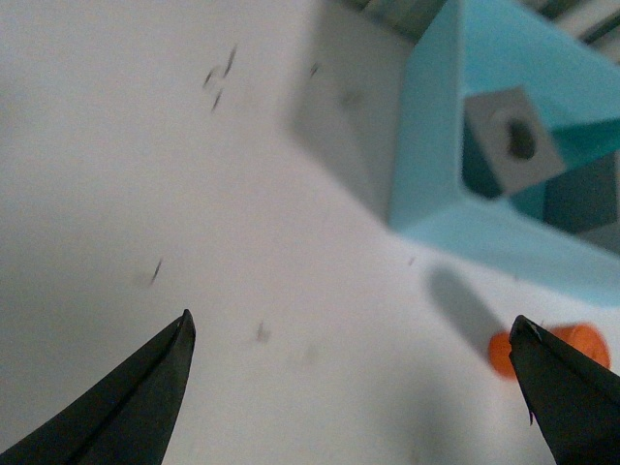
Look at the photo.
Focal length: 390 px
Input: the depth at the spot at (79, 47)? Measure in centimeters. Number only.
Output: 30.0
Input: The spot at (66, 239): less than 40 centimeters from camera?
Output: yes
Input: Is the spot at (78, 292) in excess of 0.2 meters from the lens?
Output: yes
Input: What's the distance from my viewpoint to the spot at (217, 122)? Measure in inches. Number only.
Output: 12.7
